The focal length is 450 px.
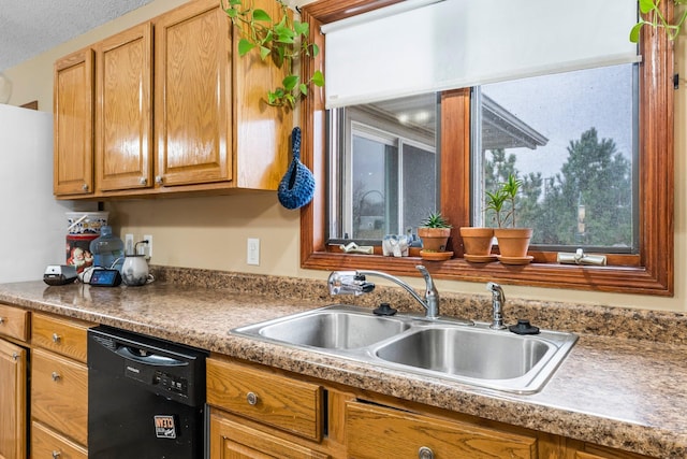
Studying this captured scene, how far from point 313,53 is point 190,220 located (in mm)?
1080

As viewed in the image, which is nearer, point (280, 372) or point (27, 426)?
point (280, 372)

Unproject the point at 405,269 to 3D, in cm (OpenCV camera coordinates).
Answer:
(23, 15, 163)

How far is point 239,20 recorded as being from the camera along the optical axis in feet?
5.49

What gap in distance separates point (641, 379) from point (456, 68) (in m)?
1.11

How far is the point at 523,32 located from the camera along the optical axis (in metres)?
1.44

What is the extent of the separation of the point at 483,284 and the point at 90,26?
280 centimetres

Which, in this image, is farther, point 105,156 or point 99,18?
point 99,18

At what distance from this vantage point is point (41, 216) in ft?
8.36

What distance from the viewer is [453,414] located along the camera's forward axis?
867mm

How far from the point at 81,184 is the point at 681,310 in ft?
8.36

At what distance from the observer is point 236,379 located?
1176 millimetres

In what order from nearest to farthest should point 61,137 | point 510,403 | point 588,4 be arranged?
point 510,403 → point 588,4 → point 61,137

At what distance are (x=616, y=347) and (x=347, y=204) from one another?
1133 mm

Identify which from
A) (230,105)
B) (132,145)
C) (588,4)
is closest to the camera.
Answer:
(588,4)

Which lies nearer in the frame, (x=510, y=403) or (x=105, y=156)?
(x=510, y=403)

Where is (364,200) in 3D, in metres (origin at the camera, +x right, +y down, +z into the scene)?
(0.09, -0.12, 1.90)

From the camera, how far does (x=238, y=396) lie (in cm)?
117

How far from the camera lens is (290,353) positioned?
1085mm

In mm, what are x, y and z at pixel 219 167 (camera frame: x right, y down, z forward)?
(-474, -238, 1704)

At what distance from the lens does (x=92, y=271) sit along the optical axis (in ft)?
7.43

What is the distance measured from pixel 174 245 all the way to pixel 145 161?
0.57m

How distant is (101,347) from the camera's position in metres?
1.51
